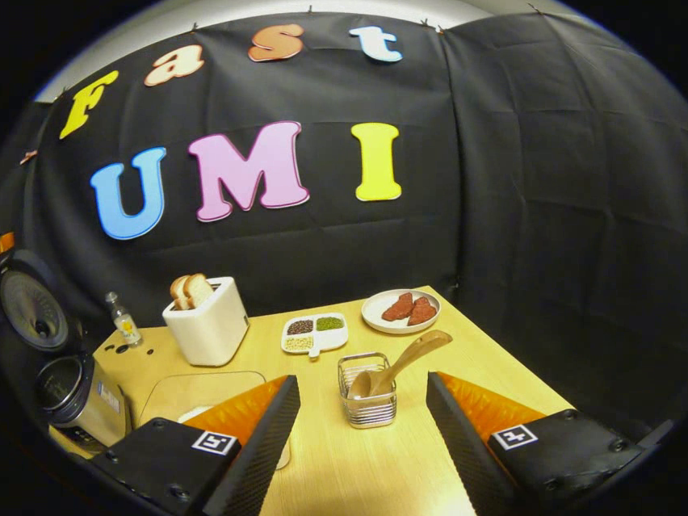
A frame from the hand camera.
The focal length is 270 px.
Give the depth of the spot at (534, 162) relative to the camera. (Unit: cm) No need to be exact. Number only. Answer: 68
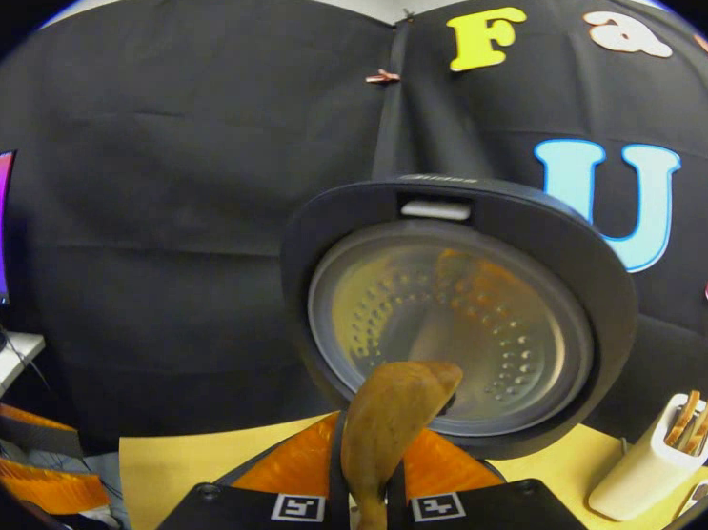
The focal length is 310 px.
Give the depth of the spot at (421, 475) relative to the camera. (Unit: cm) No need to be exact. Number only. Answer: 8
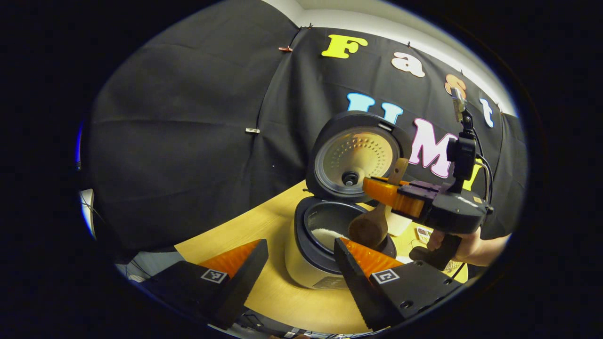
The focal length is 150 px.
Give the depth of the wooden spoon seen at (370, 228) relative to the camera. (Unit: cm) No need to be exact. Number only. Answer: 23
